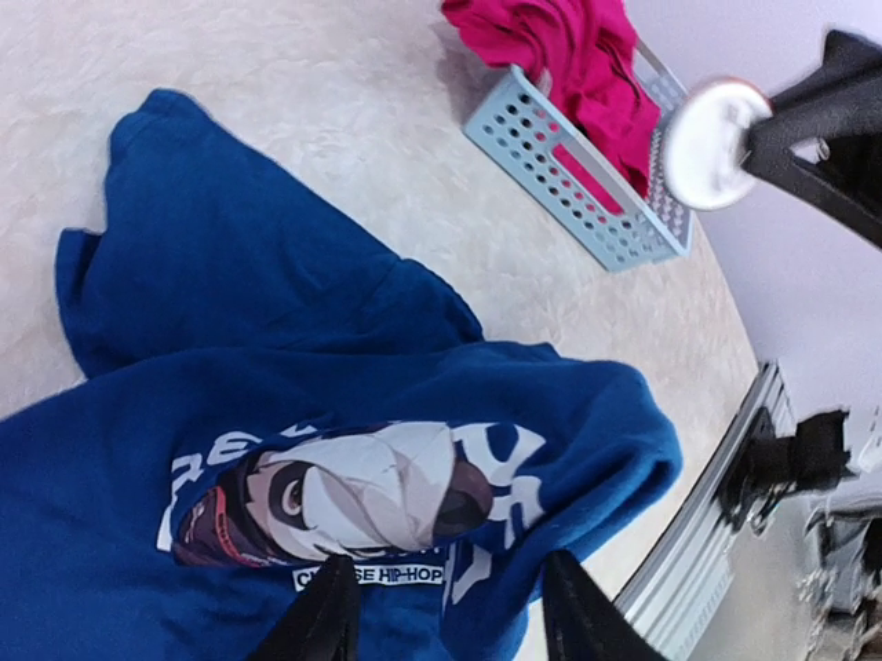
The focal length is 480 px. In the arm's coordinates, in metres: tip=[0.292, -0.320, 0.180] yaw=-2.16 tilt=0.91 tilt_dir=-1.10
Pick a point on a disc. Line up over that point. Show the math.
Disc: at (703, 145)
Where the gripper would land: (367, 551)
Gap right in the image ≈ 0.051 m
Gap up in the image ≈ 0.102 m
Image right, in the arm's axes = (cos(yaw), sin(yaw)) = (cos(-2.16), sin(-2.16)) = (-0.556, -0.831)
Image up, in the arm's axes = (-sin(yaw), cos(yaw)) = (0.831, -0.556)
Move = gap right * image right + gap up * image up = 0.051 * (-0.556, -0.831) + 0.102 * (0.831, -0.556) = (0.056, -0.099) m
New position = tip + move = (0.292, -0.320) + (0.056, -0.099) = (0.348, -0.419) m
Length of the move = sqrt(0.056^2 + (-0.099)^2) = 0.114 m
Lined up to begin with (within 0.02 m)? 0.114 >= 0.02, so no
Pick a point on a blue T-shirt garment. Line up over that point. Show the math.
Blue T-shirt garment: at (295, 400)
Where the gripper would land: (367, 551)
Gap right in the image ≈ 0.005 m (as if seen from straight overhead; perspective puts the point's pixel left of the landing spot)
Gap up in the image ≈ 0.057 m
Image right, in the arm's axes = (cos(yaw), sin(yaw)) = (cos(-2.16), sin(-2.16)) = (-0.556, -0.831)
Image up, in the arm's axes = (-sin(yaw), cos(yaw)) = (0.831, -0.556)
Move = gap right * image right + gap up * image up = 0.005 * (-0.556, -0.831) + 0.057 * (0.831, -0.556) = (0.045, -0.036) m
New position = tip + move = (0.292, -0.320) + (0.045, -0.036) = (0.337, -0.356) m
Length of the move = sqrt(0.045^2 + (-0.036)^2) = 0.058 m
Lined up to begin with (within 0.02 m)? 0.058 >= 0.02, so no
